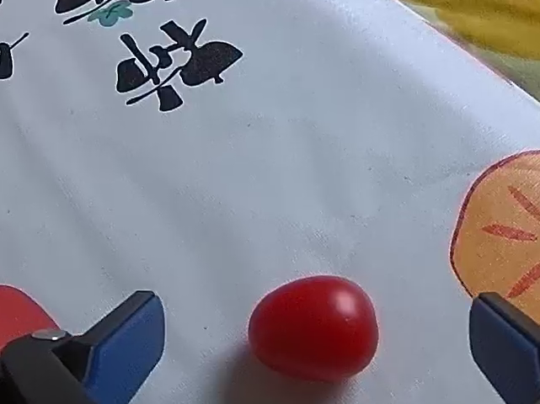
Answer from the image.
(1) For a two-finger grasp, how wide is the red fruit at (314, 329) in cm?
Solution: 3.6 cm
